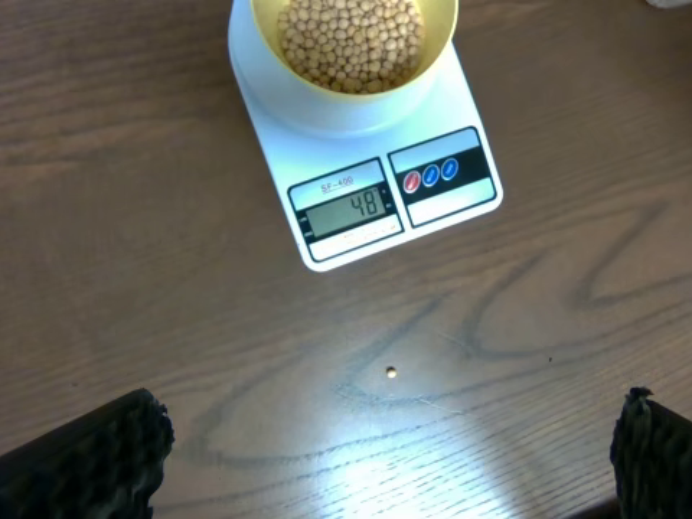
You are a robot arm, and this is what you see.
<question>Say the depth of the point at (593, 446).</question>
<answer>0.342 meters</answer>
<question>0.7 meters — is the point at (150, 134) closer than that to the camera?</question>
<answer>yes</answer>
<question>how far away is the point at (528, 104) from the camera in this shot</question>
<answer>0.352 meters</answer>
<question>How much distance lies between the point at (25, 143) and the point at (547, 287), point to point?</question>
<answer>0.388 meters</answer>
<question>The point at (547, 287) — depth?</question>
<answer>0.347 meters</answer>
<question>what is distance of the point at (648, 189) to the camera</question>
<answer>0.351 meters</answer>
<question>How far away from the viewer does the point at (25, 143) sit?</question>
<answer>0.346 meters</answer>
